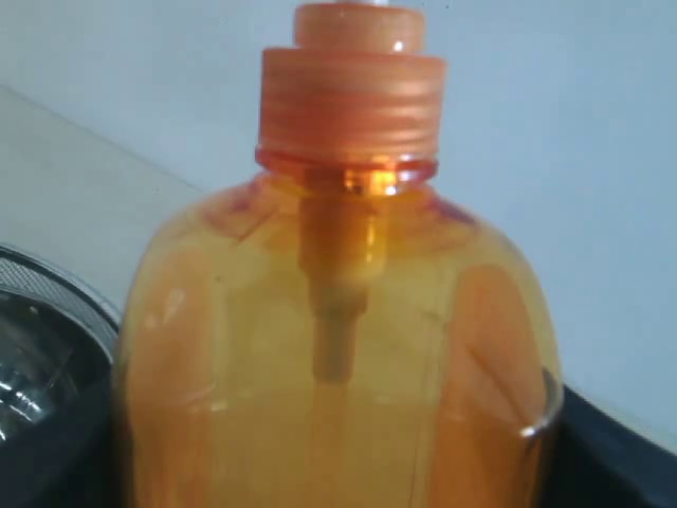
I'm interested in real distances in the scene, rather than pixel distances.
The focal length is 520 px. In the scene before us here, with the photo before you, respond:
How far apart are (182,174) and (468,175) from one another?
0.29 m

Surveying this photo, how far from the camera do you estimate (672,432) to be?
49.1 cm

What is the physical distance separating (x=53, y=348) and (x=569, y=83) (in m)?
0.39

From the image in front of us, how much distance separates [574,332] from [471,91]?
0.800ft

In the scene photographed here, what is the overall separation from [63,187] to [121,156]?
0.10m

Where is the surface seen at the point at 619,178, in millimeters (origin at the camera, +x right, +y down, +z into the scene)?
(229, -44, 427)

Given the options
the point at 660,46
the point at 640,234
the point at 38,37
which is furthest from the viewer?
the point at 38,37

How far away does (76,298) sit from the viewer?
24.3cm

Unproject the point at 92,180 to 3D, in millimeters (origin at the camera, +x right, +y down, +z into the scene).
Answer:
(-228, -49, 490)

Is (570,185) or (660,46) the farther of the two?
(570,185)

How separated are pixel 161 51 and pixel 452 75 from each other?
0.28m

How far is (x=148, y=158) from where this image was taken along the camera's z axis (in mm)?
551

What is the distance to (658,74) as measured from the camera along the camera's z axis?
0.39m

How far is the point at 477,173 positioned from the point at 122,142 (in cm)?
36.5

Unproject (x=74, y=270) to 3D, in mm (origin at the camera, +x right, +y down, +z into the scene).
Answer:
(-187, 27, 374)

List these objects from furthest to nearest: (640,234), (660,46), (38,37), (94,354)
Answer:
(38,37) → (640,234) → (660,46) → (94,354)

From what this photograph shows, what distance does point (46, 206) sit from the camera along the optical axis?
42.8 cm

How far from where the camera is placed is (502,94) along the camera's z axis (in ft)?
1.40

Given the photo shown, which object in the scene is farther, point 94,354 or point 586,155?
point 586,155

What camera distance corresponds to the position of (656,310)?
46.0 cm

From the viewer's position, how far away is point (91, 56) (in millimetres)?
524

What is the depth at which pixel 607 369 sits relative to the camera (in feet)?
1.63

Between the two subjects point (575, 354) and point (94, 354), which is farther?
point (575, 354)
